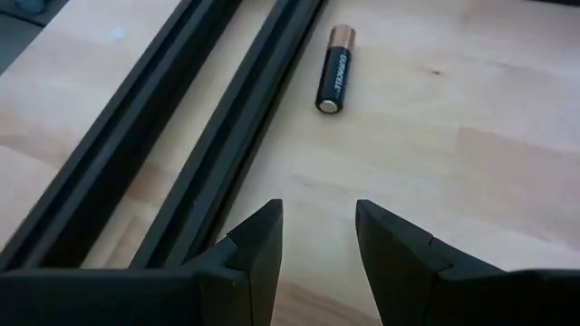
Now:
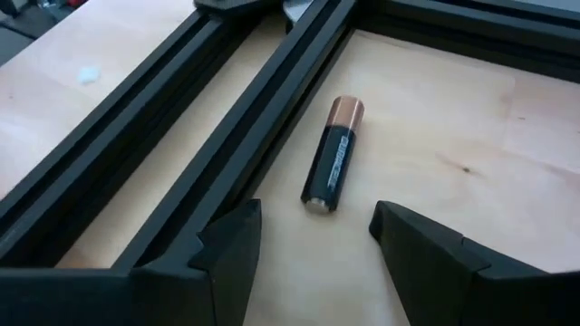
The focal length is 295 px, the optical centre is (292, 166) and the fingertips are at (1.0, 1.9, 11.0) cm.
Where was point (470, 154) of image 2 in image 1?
[438, 62]
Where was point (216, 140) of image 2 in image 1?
[240, 76]
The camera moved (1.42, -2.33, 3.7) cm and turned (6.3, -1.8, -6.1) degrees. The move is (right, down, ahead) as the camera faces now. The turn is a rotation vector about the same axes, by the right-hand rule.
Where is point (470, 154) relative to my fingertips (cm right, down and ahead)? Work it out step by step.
Match in image 1: (438, 62)
Lens distortion: small
Corrected for the turn = (438, 62) rotated by (-6.3, 1.8, 6.1) degrees = (454, 112)
Shift in y = 112 - 154 = -42 px
Pixels from centre = 112 - 166 = -54 px
Depth = (focal length · move down - pixels from centre · move ahead) / shift = (295 · (-2.33) - (-54) · 3.7) / (-42) = (-687.35 - (-199.8)) / (-42) = -487.55 / (-42) = 11.6 cm
Right of the camera = (x - centre x) · depth / focal length = (470 - 292) · 11.6 / 295 = 7.0 cm
Down from the camera = (y - centre y) · depth / focal length = (154 - 166) · 11.6 / 295 = -0.5 cm
From the fingertips = (right, down, depth) - fingertips = (7.0, -0.5, 11.6) - (1.0, 1.9, 11.0) = (6.0, -2.4, 0.6) cm
Would the fingertips close on that exact spot? no
